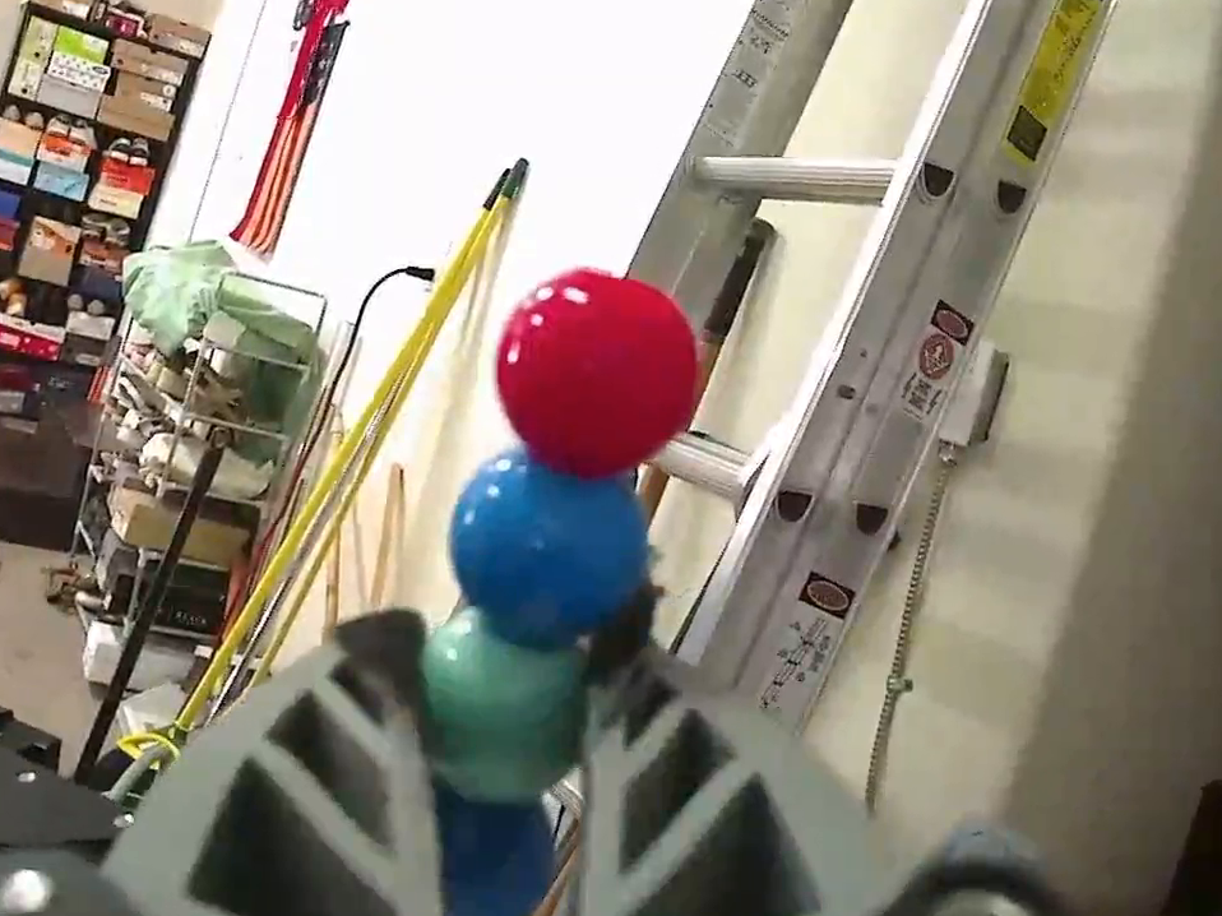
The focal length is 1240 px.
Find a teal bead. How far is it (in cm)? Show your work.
Location: (499, 704)
Edges: (503, 637), (503, 800)
Size in pixels = 800 - 637 = 163 px
Actual size: about 1.3 cm
Depth = focal length * actual size / size in pixels = 1240 * 1.3 / 163 = 9.9 cm
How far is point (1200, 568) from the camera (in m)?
1.236
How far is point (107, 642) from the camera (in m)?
3.013
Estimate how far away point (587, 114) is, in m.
2.205
